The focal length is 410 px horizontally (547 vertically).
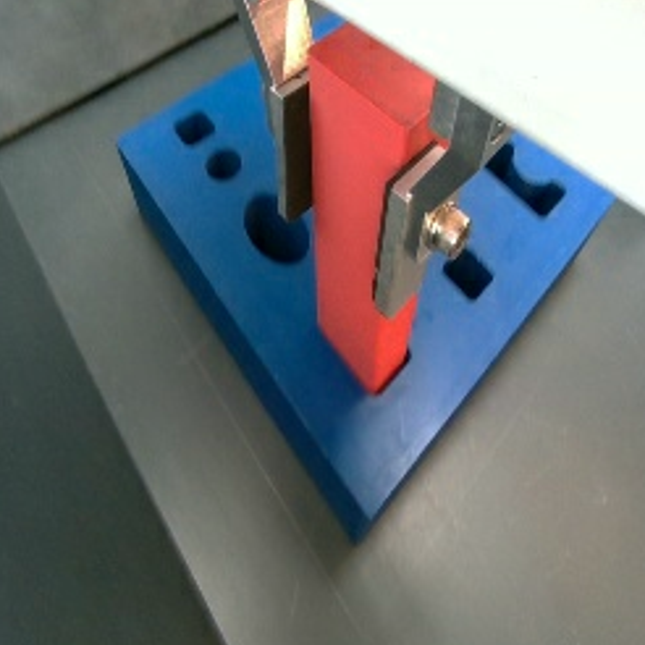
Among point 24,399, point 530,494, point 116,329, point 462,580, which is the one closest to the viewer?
point 24,399

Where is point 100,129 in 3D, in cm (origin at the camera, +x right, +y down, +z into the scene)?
(-18.1, -11.8, 33.3)

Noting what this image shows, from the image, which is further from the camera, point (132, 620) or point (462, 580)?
point (462, 580)

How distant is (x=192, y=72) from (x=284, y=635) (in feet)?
1.143

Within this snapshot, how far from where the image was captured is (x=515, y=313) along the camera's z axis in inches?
8.52

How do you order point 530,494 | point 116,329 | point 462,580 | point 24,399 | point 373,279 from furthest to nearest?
point 116,329, point 530,494, point 462,580, point 24,399, point 373,279

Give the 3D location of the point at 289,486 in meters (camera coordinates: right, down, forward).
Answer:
(-0.018, 0.066, 0.221)

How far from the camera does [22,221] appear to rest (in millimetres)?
288

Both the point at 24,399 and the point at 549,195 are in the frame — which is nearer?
the point at 24,399

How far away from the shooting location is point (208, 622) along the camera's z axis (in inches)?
7.52

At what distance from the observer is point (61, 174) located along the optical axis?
309 mm

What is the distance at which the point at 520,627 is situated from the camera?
0.653ft

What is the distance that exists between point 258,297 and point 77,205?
178 mm

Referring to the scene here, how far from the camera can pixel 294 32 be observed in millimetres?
135

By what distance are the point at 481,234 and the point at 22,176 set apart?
0.329 metres

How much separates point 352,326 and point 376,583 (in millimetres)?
100

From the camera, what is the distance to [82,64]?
0.340 meters

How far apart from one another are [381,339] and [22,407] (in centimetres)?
15.0

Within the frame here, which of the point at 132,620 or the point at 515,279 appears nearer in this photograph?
the point at 132,620

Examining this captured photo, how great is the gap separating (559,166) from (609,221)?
0.088 meters

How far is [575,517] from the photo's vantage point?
0.730 feet

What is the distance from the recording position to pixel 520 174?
262 mm

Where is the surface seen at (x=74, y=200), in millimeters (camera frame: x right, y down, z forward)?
(-182, -67, 299)
